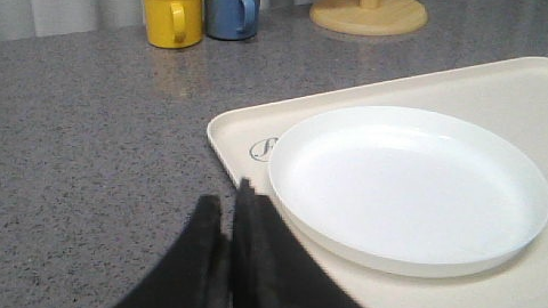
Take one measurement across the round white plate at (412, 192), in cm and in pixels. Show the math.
Real size ≈ 17.6 cm
Opposite edges: (270, 164), (546, 219)
Size in pixels = √((546 - 270)² + (219 - 164)²) = 281 px
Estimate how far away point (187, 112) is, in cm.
51.7
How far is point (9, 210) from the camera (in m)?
0.39
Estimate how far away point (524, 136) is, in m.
0.46
